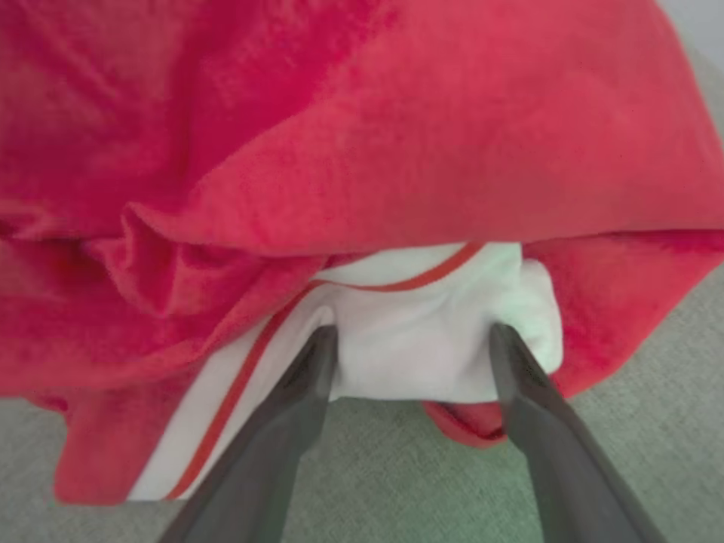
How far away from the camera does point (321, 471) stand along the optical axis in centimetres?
11.2

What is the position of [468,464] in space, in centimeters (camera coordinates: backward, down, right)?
(-11.2, 5.9, 3.3)

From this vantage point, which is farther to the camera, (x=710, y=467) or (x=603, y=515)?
(x=710, y=467)

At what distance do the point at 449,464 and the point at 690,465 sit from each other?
0.087 m

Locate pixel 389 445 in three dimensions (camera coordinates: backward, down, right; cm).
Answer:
(-11.4, 5.3, 0.8)

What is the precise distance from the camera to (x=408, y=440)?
114 mm

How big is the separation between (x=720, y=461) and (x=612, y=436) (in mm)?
45

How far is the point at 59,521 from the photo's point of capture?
112 millimetres

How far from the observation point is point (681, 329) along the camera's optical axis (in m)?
0.132

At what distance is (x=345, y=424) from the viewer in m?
0.115

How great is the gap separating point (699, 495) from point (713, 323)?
0.066 meters

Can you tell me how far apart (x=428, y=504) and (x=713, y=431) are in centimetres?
10.8

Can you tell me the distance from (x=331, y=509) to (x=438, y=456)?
3.4cm

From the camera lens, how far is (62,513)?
0.112m

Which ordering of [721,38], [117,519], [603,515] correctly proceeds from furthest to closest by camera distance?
[721,38] > [117,519] > [603,515]

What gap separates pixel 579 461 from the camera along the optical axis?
6.2 centimetres

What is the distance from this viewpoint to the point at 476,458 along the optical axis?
113 mm

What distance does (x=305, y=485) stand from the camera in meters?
0.111

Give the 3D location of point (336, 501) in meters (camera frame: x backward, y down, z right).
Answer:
(-0.109, 0.067, -0.007)

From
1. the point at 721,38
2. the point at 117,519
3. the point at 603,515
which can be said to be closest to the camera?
the point at 603,515

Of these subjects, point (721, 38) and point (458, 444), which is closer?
point (458, 444)
